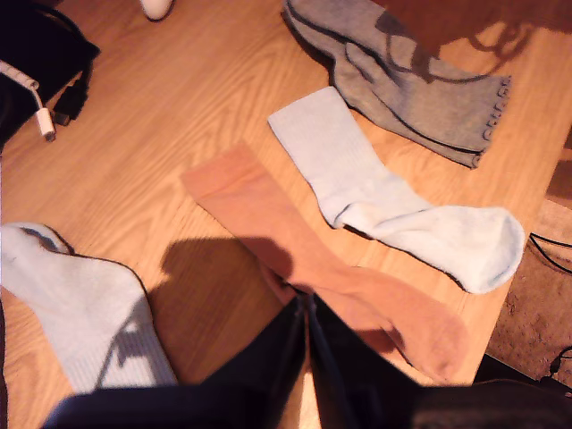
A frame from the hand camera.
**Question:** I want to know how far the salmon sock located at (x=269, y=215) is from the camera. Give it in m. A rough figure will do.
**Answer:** Depth: 0.31m.

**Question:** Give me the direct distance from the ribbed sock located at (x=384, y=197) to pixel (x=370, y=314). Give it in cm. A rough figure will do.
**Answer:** Estimated: 10cm.

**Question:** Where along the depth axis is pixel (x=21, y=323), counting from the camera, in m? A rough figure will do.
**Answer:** Roughly 0.31m from the viewpoint.

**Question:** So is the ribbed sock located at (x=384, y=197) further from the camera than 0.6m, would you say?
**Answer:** no

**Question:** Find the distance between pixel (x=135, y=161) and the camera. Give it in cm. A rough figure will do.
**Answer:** Roughly 36cm from the viewpoint.

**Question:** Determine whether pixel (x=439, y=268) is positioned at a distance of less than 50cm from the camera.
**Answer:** yes

